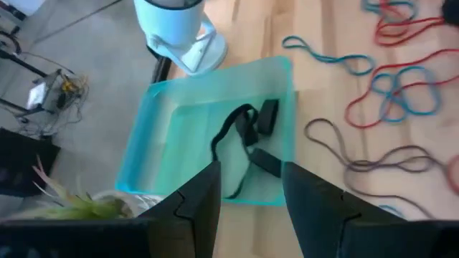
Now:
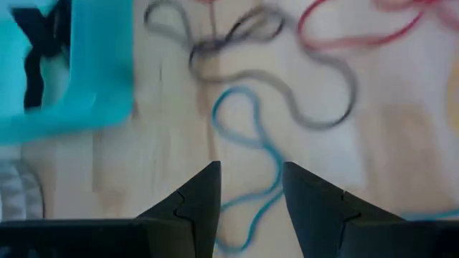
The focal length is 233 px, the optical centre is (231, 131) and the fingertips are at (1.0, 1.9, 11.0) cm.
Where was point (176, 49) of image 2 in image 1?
[332, 161]
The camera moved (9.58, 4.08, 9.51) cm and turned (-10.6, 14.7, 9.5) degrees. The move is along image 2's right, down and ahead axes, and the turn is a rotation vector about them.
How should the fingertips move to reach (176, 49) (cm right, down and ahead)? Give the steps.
Same point in image 1: (332, 161)
Lens distortion: small
Corrected for the turn = (332, 161) rotated by (10.6, -14.7, -9.5) degrees = (267, 106)
Disparity in x = 267 − 176 = 91 px
Pixels from centre = 267 − 231 = 36 px
Depth = (focal length × move right − pixels from centre × move ahead) ÷ disparity = (233 × 9.58 − 36 × 9.51) ÷ 91 = (2232.14 − 342.36) ÷ 91 = 1889.78 ÷ 91 = 20.8 cm
Right of the camera = (x − centre x) × depth ÷ focal length = (176 − 231) × 20.8 ÷ 233 = -4.9 cm
Down from the camera = (y − centre y) × depth ÷ focal length = (49 − 131) × 20.8 ÷ 233 = -7.3 cm
From the fingertips = (right, down, depth) − fingertips = (-4.9, -7.3, 20.8) − (1.0, 1.9, 11.0) = (-5.9, -9.2, 9.8) cm
Is that point where the fingertips would close? no
